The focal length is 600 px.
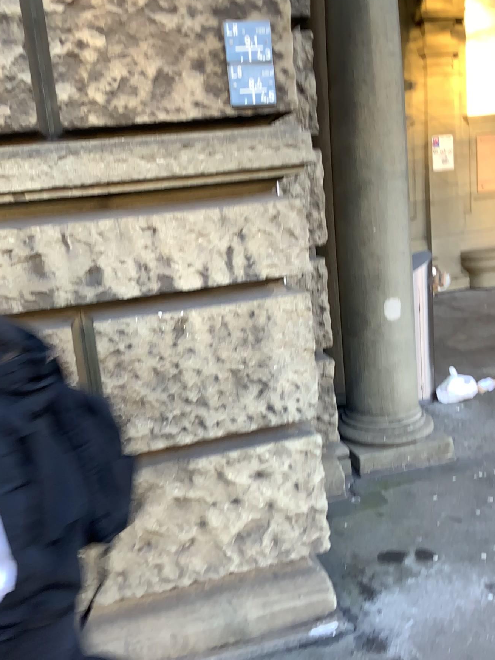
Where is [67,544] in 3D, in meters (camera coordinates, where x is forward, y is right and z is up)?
(1.07, -0.32, -0.38)

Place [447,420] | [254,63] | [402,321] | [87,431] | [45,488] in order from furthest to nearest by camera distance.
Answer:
[447,420] → [402,321] → [254,63] → [87,431] → [45,488]

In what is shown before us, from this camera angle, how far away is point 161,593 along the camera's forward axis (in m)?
2.08

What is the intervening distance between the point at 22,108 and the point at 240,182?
68cm

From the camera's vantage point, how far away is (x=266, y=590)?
2192mm

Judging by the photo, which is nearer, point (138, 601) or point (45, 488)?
point (45, 488)

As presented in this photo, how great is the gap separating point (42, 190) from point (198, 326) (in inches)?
24.3

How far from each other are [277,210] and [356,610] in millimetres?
1513

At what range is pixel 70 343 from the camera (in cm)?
134

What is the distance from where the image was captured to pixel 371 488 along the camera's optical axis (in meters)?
3.16

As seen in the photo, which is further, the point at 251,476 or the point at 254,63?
the point at 251,476

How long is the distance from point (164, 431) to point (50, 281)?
0.61 metres

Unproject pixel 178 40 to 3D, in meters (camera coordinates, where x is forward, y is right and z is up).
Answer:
(1.73, -0.20, 0.85)

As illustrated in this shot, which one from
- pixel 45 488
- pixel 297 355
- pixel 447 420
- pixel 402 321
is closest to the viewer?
pixel 45 488

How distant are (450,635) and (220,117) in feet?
6.23

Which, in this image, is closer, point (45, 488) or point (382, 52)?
point (45, 488)

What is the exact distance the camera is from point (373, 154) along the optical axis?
311 centimetres

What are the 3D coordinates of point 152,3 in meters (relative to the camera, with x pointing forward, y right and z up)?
(1.69, -0.27, 0.93)

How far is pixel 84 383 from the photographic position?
1330 mm

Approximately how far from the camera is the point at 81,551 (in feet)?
4.77

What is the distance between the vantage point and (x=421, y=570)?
2.48 metres

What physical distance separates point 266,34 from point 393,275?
1.74 m

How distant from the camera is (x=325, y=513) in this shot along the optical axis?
9.69 ft
